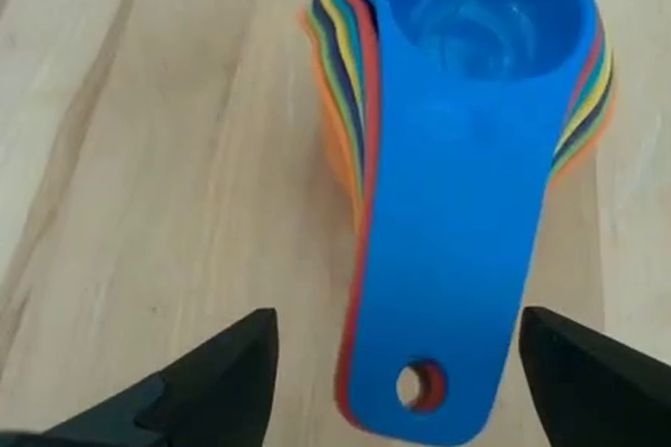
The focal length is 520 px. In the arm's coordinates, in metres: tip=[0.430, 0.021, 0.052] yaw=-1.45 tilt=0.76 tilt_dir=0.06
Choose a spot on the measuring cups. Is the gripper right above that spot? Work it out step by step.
Measuring cups: at (465, 140)
Spot straight below the gripper: (396, 329)
Error right in the image ≈ 0.011 m
Error up in the image ≈ 0.032 m
Image right, in the arm's axes = (cos(yaw), sin(yaw)) = (cos(-1.45), sin(-1.45)) = (0.121, -0.993)
Image up, in the arm's axes = (-sin(yaw), cos(yaw)) = (0.993, 0.121)
Move = error right × image right + error up × image up = 0.011 × (0.121, -0.993) + 0.032 × (0.993, 0.121) = (0.033, -0.007) m
Goal = tip + move = (0.430, 0.021) + (0.033, -0.007) = (0.463, 0.014) m
Length of the move = √(0.033² + (-0.007)²) = 0.034 m
Lined up (within 0.02 m)? 0.034 ≥ 0.02, so no
